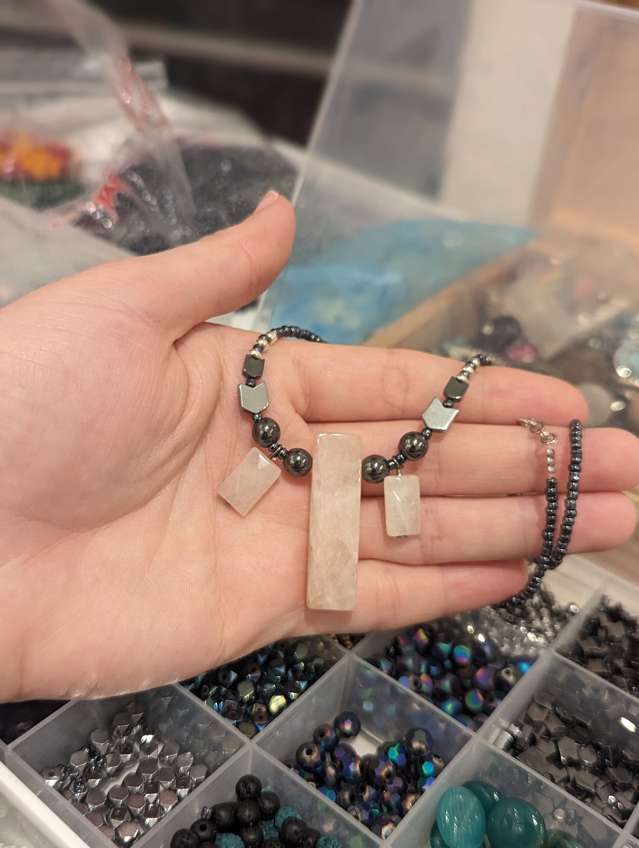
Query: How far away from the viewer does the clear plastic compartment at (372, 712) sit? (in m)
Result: Approximately 0.246 metres.
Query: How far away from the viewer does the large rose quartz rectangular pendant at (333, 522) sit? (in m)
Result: Approximately 0.235 metres.
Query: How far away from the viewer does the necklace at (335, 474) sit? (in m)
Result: Approximately 0.239 metres.
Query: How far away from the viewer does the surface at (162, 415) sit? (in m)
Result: Approximately 0.223 metres.
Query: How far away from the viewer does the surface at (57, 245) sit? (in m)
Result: Approximately 0.298 metres.
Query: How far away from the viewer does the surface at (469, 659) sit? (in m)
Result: Approximately 0.253 metres.
